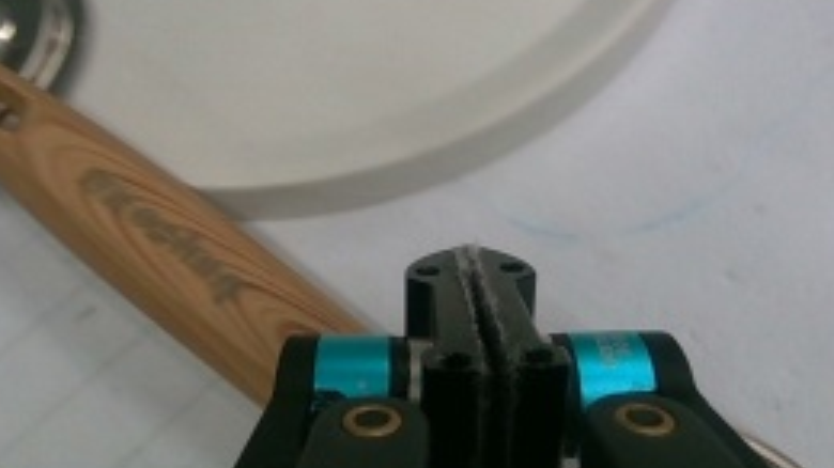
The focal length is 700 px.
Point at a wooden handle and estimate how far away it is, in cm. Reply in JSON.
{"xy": [139, 225], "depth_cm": 12.1}
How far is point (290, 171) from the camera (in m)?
0.142
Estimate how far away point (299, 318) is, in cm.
11.4
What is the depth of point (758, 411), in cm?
12.1
